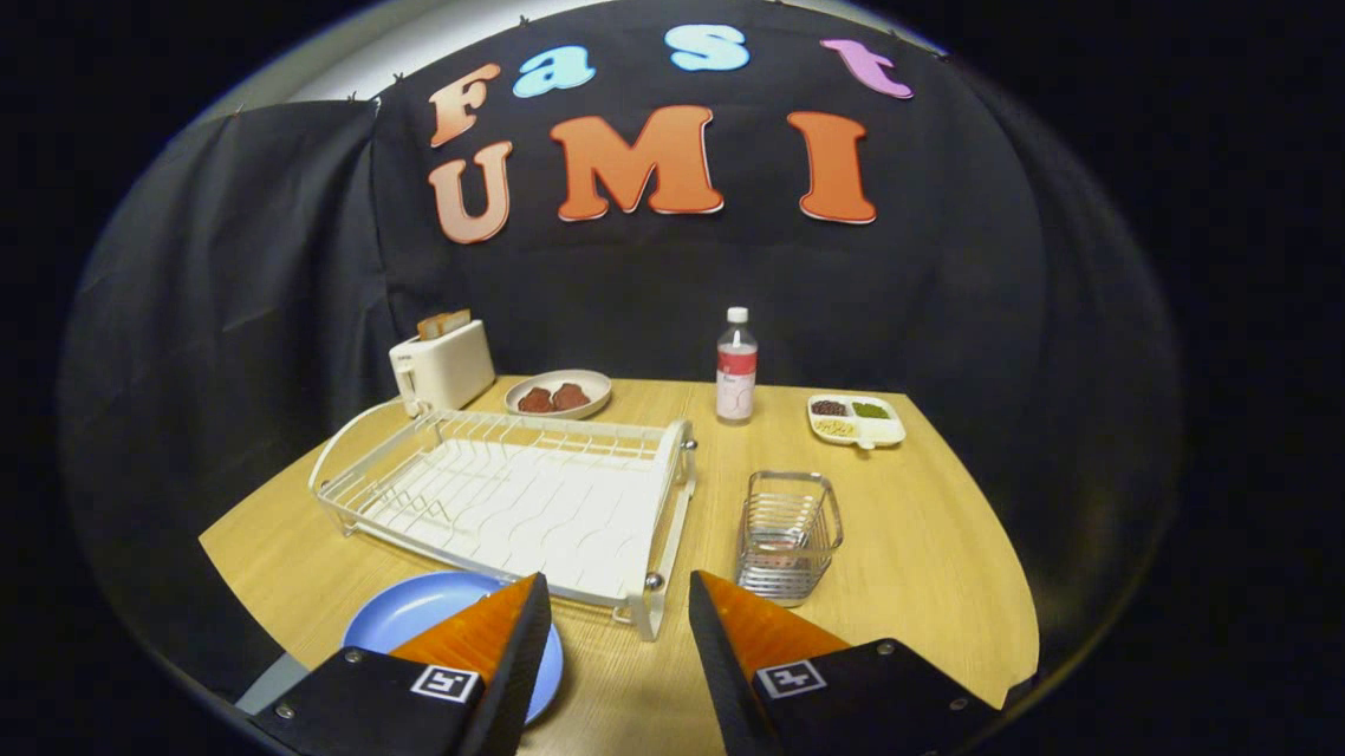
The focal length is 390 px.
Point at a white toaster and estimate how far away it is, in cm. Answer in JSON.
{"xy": [443, 366], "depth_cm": 63.2}
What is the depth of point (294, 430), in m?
0.78
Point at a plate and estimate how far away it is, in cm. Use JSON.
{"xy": [590, 380], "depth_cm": 72.9}
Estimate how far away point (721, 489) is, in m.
0.42
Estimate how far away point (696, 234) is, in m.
0.64
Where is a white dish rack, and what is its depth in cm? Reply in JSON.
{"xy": [517, 496], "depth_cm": 43.0}
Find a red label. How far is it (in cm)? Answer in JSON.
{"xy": [738, 363], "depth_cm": 50.8}
